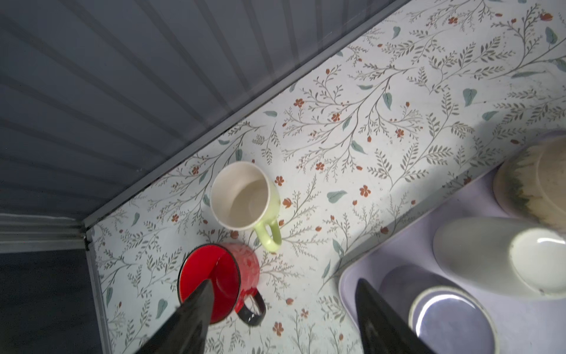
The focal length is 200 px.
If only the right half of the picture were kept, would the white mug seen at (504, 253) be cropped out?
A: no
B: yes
A: no
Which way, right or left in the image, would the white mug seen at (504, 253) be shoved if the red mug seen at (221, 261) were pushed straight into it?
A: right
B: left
A: right
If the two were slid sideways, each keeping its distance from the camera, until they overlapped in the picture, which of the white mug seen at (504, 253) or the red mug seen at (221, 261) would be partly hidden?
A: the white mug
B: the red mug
B: the red mug
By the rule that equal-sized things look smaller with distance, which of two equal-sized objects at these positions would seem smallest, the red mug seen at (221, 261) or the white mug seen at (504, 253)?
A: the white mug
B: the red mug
B: the red mug
